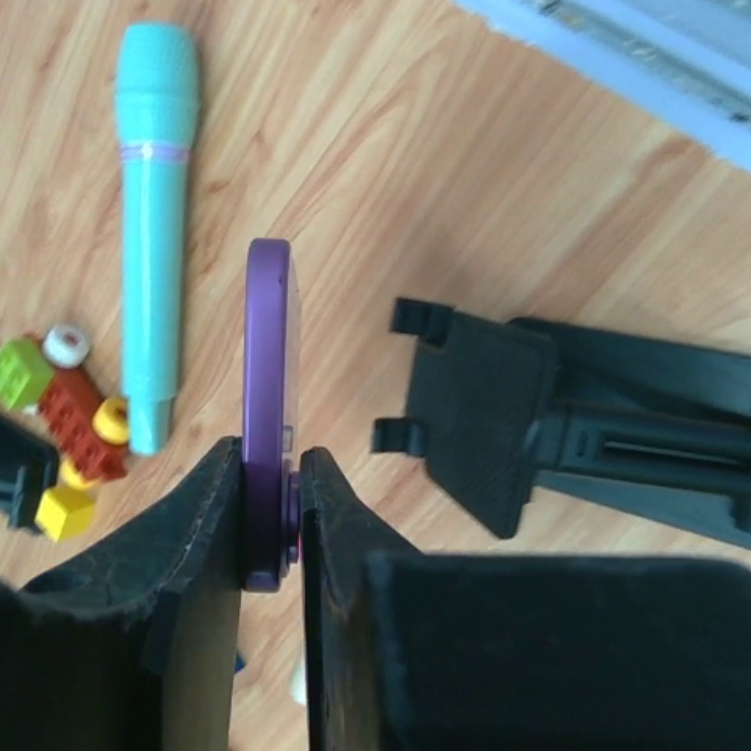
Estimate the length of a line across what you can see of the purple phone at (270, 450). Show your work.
True size ≈ 6.7 cm
Endpoints: (269, 592), (273, 238)
Size in the image = sqrt((273 - 269)^2 + (592 - 238)^2) = 354 px
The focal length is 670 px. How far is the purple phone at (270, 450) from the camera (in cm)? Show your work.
Distance = focal length * true size / size in the image = 670 * 6.7 / 354 = 12.7 cm
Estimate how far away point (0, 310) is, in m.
0.496
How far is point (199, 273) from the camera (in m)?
0.389
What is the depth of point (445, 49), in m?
0.301
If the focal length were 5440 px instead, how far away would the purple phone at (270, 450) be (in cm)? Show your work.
Distance = focal length * true size / size in the image = 5440 * 6.7 / 354 = 103.0 cm
